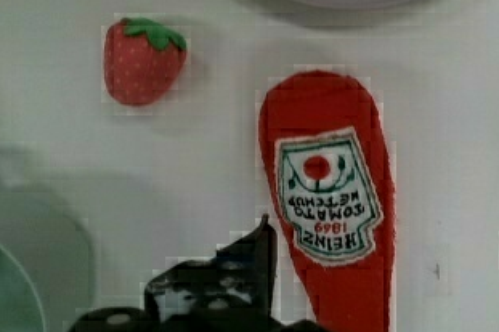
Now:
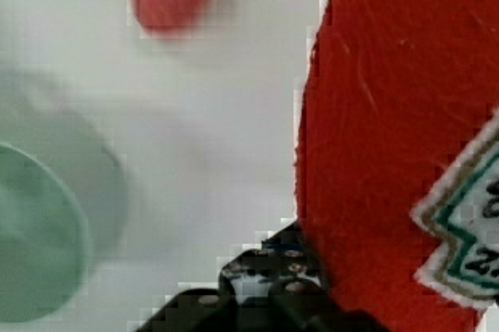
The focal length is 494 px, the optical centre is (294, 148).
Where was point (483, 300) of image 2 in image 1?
moved
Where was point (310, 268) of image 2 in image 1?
on the gripper
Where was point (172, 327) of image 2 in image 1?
on the gripper
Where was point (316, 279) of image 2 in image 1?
on the gripper
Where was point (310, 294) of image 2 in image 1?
on the gripper
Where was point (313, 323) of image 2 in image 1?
on the gripper
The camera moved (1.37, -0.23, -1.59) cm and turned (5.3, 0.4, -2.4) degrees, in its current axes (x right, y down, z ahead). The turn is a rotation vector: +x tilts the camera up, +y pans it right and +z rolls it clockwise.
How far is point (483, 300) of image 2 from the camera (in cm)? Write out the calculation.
In image 1: it moved, so can't triangulate
Depth by eye ≈ 13.1 cm
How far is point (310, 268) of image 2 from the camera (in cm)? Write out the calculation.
In image 1: it moves with the camera, so can't triangulate
Depth by eye ≈ 12.2 cm
